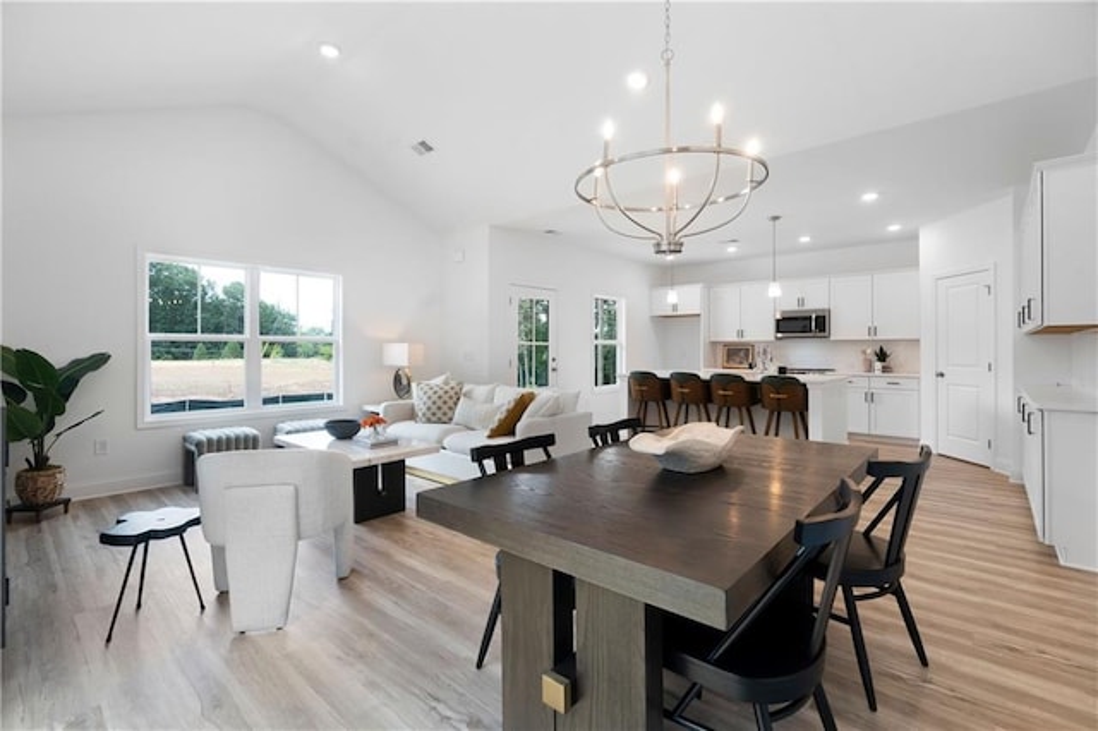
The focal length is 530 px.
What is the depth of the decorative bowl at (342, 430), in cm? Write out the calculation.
Endpoints: (324, 427), (361, 426)
Actual size ≈ 29.5 cm
Size in the image = √((361 - 324)² + (427 - 426)²) = 37 px
Distance = focal length × actual size / size in the image = 530 × 29.5 / 37 = 422.6 cm
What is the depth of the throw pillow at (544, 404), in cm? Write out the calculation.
Endpoints: (526, 409), (559, 409)
Actual size ≈ 28.4 cm
Size in the image = 559 - 526 = 33 px
Distance = focal length × actual size / size in the image = 530 × 28.4 / 33 = 456.1 cm
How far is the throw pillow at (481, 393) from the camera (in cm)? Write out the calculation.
Endpoints: (461, 392), (494, 393)
Actual size ≈ 33.8 cm
Size in the image = √((494 - 461)² + (393 - 392)²) = 33 px
Distance = focal length × actual size / size in the image = 530 × 33.8 / 33 = 542.8 cm
